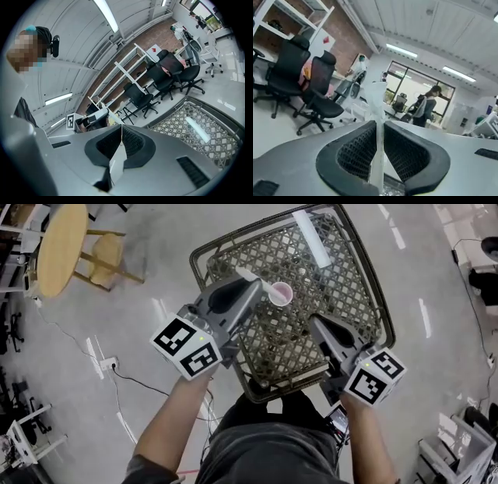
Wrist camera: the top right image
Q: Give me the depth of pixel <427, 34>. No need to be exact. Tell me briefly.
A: Maybe 2.3 m.
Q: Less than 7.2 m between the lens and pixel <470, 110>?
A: yes
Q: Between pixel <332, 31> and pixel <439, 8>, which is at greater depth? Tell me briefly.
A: Pixel <332, 31>, by depth.
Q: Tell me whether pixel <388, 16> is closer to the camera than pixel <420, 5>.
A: no
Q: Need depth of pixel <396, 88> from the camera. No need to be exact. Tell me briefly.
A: That's 5.3 m.
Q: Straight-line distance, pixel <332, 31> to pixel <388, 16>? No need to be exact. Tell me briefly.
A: Just about 1.7 m.
